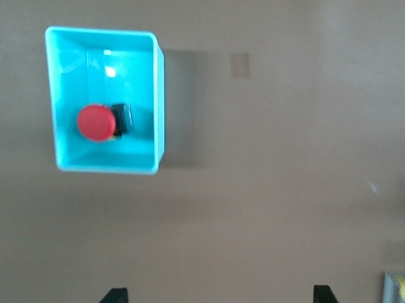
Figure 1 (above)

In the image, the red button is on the left.
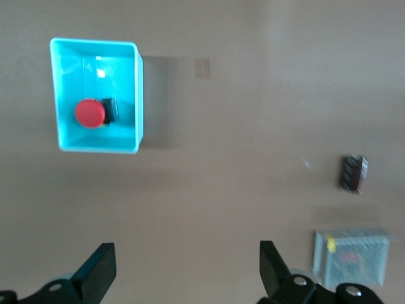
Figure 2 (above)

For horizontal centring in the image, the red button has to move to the right.
